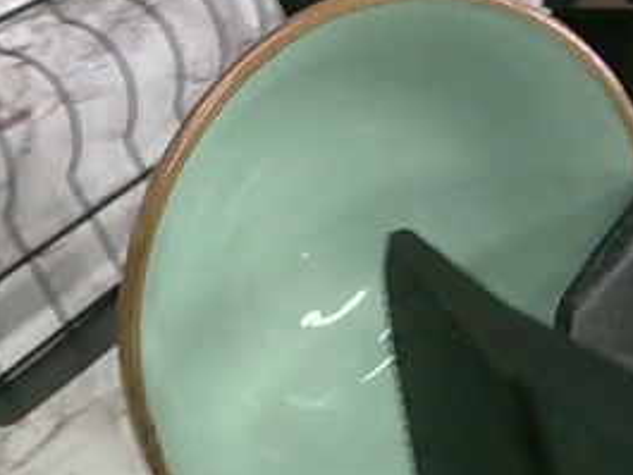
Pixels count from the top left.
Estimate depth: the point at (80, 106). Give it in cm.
The camera is 42.2 cm from the point at (80, 106).
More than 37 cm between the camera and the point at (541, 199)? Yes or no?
no
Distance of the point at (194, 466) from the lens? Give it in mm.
166 mm, roughly.
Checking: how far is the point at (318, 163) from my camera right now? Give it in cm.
I'd estimate 18.4 cm.
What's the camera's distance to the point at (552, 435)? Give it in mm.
I'd say 76 mm.
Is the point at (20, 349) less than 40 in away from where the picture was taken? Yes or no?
yes
